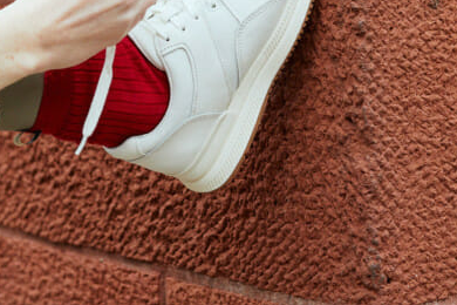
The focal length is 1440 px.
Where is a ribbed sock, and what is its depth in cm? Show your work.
Pixel: (121, 102)
Edges: (38, 113), (169, 85)
Apparent span = √((169 - 38)² + (113 - 85)²) = 134 px
Real span ≈ 11.3 cm
Depth = focal length · real span / apparent span = 1440 · 11.3 / 134 = 121.4 cm
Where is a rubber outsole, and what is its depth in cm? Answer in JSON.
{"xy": [246, 117], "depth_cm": 125.8}
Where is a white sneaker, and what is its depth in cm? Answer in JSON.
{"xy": [226, 36], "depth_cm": 124.6}
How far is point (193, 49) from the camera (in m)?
1.24
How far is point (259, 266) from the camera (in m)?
1.30
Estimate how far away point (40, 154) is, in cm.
155.9
